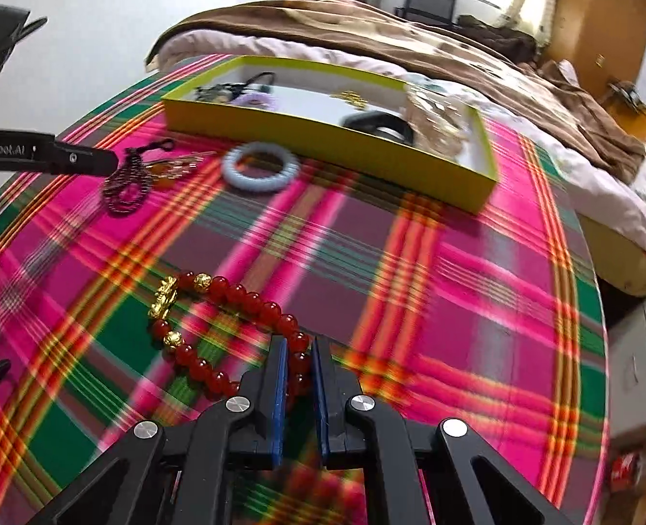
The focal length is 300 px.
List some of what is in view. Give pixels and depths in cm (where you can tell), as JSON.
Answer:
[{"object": "yellow-green tray", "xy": [250, 118], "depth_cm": 19.6}, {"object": "pale blue coil band", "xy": [260, 166]}]

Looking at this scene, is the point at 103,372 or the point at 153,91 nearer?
the point at 103,372

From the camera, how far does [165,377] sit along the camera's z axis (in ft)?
0.361

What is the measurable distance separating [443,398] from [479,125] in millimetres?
251

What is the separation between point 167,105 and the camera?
8.09 inches

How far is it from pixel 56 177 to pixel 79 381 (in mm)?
203

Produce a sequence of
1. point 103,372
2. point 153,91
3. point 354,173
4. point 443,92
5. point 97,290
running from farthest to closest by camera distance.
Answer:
1. point 443,92
2. point 153,91
3. point 354,173
4. point 97,290
5. point 103,372

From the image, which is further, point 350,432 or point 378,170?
point 378,170

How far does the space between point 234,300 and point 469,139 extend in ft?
0.919

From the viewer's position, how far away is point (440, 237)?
180 mm

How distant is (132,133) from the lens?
0.737ft

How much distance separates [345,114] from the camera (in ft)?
0.858

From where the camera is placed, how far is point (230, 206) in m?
0.175

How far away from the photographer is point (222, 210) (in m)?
0.172

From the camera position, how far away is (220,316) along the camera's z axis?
13.2 cm

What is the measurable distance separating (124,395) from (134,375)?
0.011 meters

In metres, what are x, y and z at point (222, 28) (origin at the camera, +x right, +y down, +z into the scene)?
(-0.253, -0.645, 0.596)

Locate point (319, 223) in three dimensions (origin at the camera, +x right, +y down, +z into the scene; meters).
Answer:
(-0.002, -0.023, 0.174)
